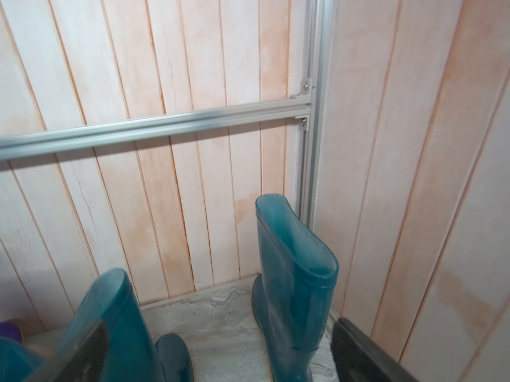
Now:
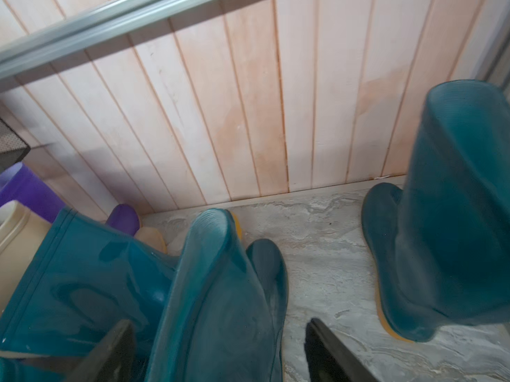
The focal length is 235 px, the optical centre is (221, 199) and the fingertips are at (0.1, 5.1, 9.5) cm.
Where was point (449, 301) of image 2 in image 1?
[295, 335]
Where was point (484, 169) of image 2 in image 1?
[287, 243]
